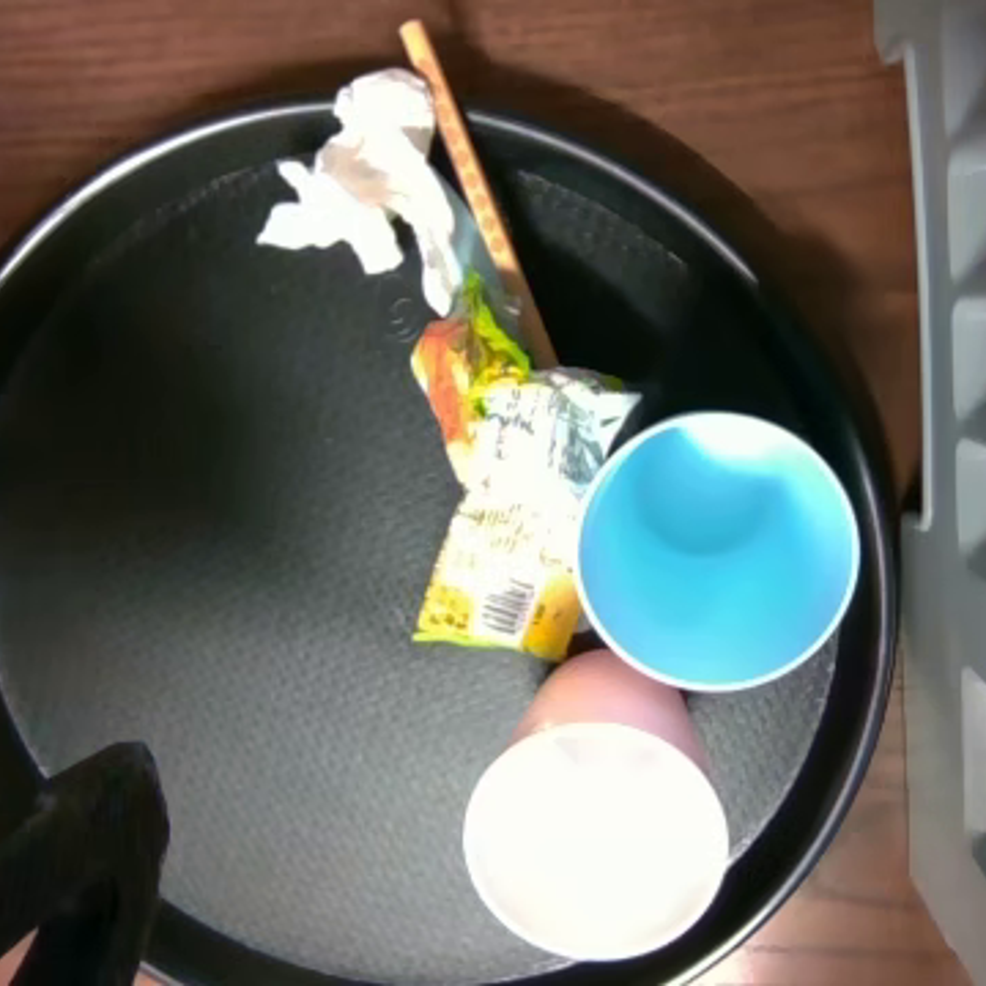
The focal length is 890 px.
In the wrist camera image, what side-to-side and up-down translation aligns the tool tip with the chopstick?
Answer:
left: 0.053 m, then up: 0.061 m
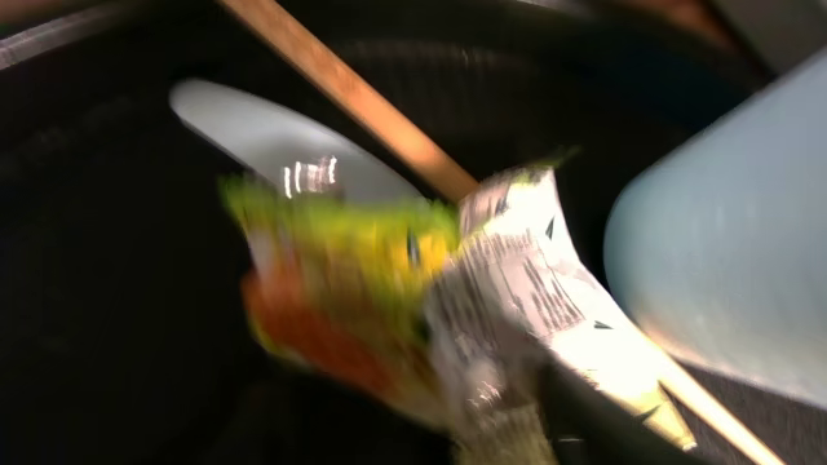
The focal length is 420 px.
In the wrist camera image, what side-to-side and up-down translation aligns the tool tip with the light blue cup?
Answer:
right: 0.057 m, then up: 0.035 m
